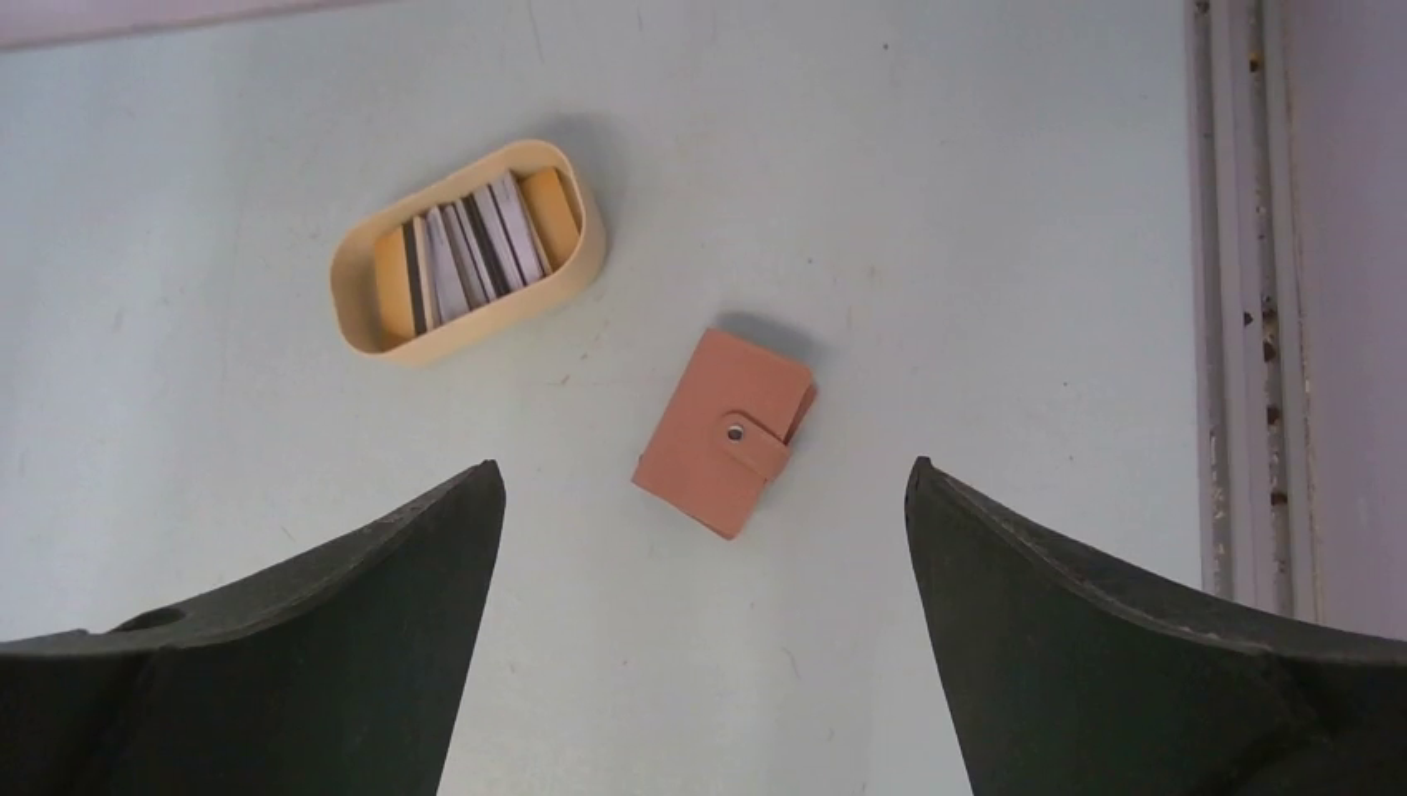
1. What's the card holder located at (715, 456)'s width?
7.8 cm
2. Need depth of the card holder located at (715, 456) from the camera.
41.2 cm
